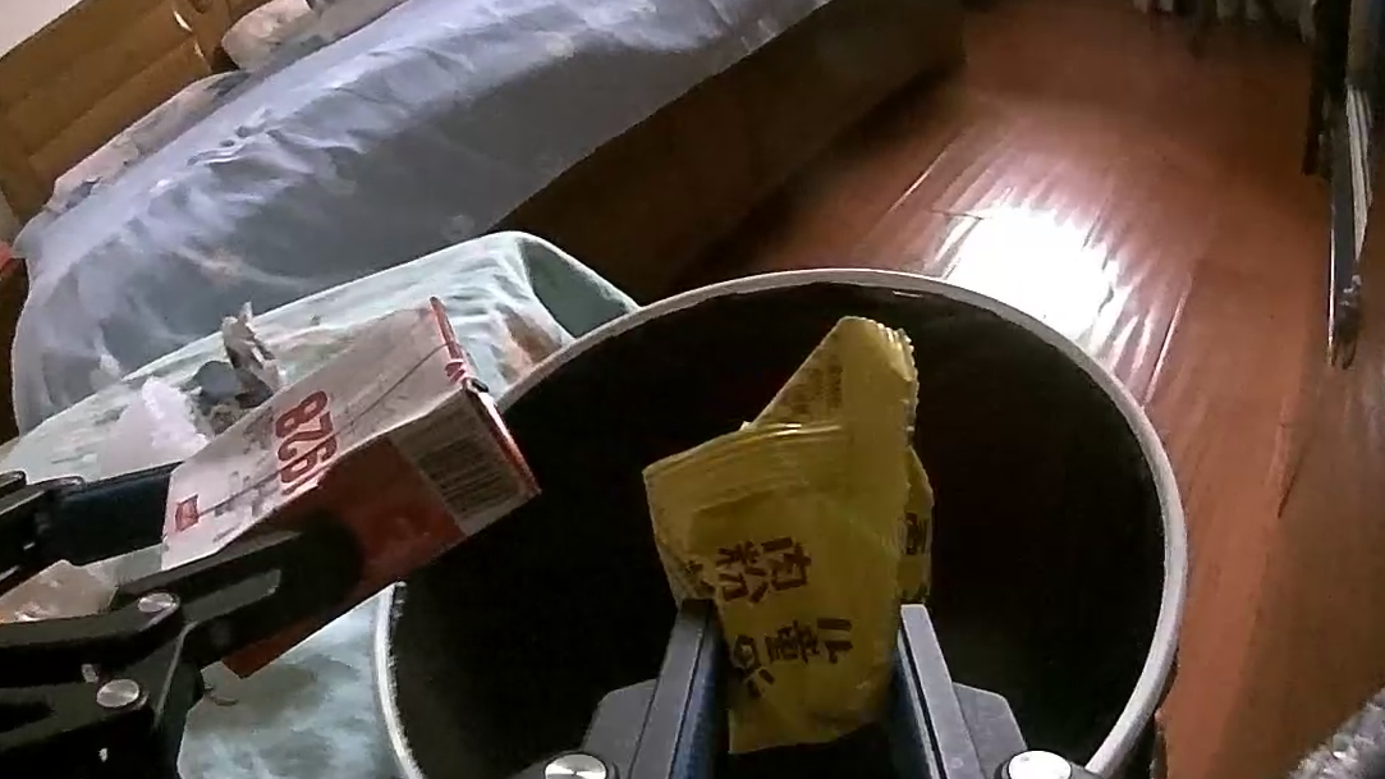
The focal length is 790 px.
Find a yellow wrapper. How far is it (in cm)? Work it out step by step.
Location: (793, 522)
Opposite edges: (776, 396), (820, 741)
Size in pixels = sqrt((820 - 776)^2 + (741 - 396)^2) = 348 px
Physical size: about 5.4 cm
Depth = focal length * physical size / size in pixels = 790 * 5.4 / 348 = 12.3 cm
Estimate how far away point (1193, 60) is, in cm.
157.3
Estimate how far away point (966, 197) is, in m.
1.275
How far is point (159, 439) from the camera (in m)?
0.254
